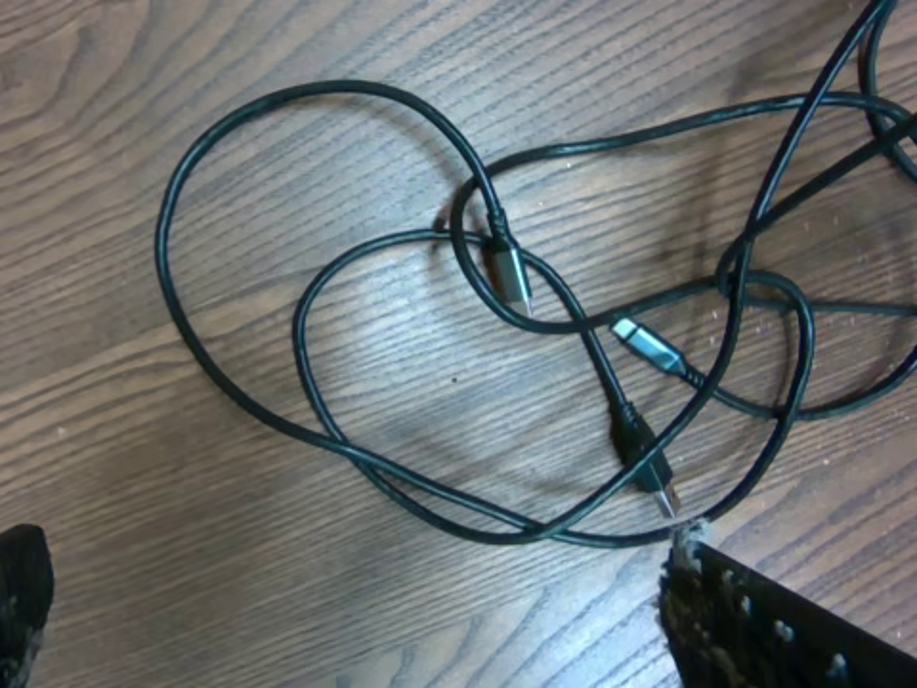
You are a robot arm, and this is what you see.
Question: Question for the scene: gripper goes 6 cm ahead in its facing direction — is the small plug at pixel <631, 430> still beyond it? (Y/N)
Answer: Y

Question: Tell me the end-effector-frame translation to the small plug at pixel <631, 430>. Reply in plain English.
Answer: Shift 10.6 cm to the right, 6.8 cm down and 13.8 cm forward.

